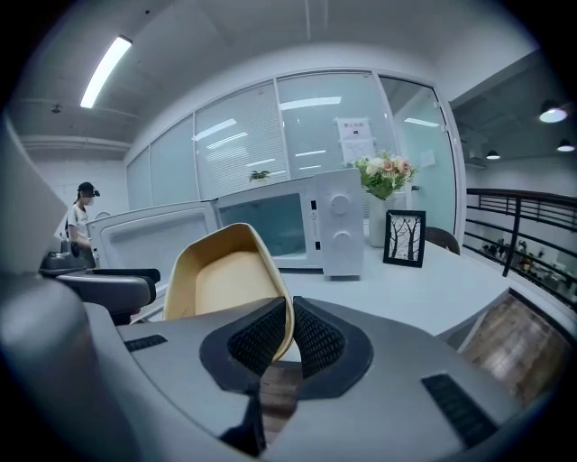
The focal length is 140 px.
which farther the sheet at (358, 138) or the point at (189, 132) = point at (189, 132)
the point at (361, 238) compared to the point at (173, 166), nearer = point at (361, 238)
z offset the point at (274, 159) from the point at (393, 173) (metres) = 0.89
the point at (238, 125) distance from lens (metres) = 1.20
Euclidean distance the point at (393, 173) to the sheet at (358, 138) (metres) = 1.07
